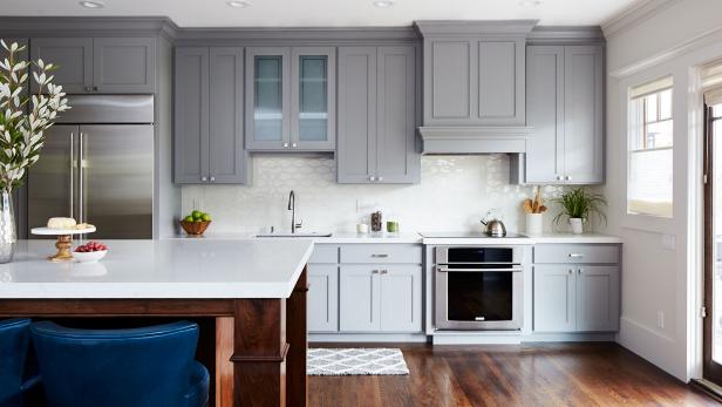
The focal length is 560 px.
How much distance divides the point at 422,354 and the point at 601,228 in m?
2.02

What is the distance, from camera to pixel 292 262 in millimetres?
2193

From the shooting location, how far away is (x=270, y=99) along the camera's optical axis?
482cm

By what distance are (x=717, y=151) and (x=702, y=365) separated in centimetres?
139

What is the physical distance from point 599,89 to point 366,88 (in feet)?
6.54

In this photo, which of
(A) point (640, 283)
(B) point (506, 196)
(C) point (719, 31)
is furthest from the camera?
(B) point (506, 196)

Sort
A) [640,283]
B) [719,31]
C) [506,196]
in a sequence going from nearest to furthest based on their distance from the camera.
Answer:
[719,31]
[640,283]
[506,196]

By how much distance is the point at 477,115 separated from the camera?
467 centimetres

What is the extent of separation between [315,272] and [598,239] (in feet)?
7.51

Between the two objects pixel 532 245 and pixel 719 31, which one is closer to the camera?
pixel 719 31

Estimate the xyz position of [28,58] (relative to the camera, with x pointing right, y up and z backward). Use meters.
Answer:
(-2.69, 1.18, -4.54)

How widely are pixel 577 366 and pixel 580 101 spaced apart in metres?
2.21

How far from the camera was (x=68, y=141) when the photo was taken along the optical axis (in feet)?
14.5

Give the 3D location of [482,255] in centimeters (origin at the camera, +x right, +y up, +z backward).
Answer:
(97, -41, -448)

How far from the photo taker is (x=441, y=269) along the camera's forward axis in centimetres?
447

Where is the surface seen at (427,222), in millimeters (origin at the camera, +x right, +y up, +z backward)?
(609, -172, -5164)

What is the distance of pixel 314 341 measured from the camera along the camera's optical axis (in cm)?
463

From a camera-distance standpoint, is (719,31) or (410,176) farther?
(410,176)

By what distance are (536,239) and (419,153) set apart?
1.20 metres

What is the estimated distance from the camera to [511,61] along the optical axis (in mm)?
4656

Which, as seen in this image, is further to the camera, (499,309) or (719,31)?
(499,309)

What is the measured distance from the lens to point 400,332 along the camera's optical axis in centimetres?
457

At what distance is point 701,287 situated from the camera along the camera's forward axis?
3682mm
